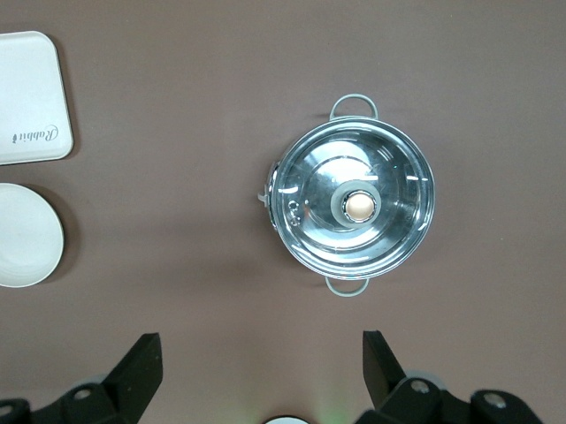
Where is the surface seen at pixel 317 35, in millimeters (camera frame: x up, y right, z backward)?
(309, 57, -592)

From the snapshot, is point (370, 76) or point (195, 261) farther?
point (195, 261)

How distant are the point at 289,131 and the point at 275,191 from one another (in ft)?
0.510

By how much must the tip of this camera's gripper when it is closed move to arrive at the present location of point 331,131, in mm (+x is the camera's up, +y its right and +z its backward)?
(180, 78, -335)

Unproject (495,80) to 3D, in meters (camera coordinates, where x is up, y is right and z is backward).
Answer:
(0.235, 0.372, -0.598)

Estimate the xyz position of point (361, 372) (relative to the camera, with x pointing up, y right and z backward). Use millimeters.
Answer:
(-321, 154, -687)

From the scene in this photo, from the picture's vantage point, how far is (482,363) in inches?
26.77

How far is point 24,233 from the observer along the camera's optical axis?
2.127 feet

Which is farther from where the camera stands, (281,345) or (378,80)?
(281,345)

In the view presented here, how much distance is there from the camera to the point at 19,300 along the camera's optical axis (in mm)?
675

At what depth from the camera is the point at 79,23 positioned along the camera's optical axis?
594 millimetres

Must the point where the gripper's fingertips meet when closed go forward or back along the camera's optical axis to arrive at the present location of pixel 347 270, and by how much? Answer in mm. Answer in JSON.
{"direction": "forward", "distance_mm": 371}

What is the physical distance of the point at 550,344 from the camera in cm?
67.1

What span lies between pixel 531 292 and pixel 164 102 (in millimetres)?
780

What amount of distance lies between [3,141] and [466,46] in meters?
0.851

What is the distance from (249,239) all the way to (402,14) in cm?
48.1

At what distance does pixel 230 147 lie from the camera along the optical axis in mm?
624

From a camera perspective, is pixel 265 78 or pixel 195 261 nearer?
pixel 265 78

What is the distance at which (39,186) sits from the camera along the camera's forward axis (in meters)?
0.640

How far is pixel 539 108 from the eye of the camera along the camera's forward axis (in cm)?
60.4

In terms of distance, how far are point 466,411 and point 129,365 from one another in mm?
110

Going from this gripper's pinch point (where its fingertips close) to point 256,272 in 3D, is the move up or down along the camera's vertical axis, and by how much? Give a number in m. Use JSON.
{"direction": "down", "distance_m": 0.054}

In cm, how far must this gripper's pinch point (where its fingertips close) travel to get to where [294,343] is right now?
55.4

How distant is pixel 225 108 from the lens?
2.011 feet

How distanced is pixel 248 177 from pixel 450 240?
39.9 cm
